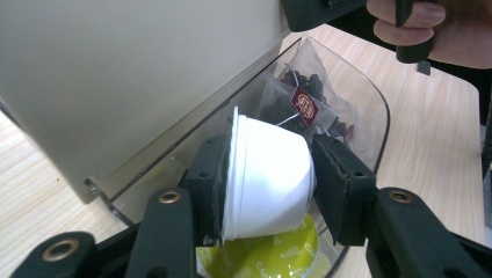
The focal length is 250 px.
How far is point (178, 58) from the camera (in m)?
0.085
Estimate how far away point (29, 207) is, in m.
0.192
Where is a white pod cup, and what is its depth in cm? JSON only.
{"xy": [270, 170], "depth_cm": 8.0}
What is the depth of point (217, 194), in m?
0.072
